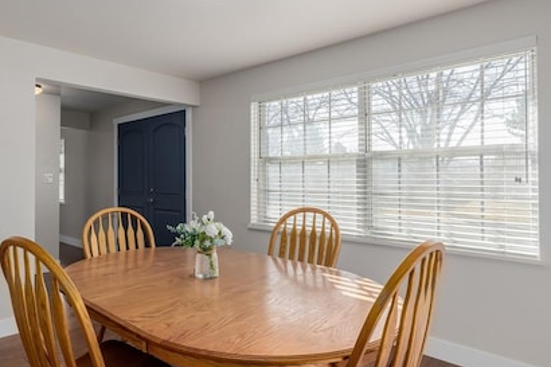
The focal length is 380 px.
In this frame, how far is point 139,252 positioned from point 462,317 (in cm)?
216

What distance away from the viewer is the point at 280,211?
12.2 feet

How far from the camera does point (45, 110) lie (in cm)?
412

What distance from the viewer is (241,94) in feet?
13.0

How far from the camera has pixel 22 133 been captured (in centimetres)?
279

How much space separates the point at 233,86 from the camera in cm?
402

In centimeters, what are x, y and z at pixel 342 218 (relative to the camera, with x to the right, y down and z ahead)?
(52, 28, 330)

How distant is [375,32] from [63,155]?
5133mm

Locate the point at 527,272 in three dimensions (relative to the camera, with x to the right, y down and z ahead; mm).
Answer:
(1451, 520, 2563)

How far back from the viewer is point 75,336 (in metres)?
2.73

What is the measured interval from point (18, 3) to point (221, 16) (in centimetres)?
129

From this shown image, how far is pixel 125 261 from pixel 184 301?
832 millimetres

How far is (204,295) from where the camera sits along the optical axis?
1.58 m

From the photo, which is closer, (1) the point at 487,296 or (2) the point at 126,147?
(1) the point at 487,296

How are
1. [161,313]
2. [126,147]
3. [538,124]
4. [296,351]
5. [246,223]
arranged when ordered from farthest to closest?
[126,147] > [246,223] > [538,124] > [161,313] > [296,351]

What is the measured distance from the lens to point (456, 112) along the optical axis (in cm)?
280

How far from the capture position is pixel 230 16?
8.42 ft

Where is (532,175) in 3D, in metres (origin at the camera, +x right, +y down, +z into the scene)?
(1.48, -0.05, 2.55)

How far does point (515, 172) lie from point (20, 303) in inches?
107

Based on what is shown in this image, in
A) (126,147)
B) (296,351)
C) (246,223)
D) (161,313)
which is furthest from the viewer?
(126,147)

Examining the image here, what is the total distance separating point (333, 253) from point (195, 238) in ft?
3.21

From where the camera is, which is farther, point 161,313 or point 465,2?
point 465,2

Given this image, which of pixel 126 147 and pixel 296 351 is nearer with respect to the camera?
pixel 296 351
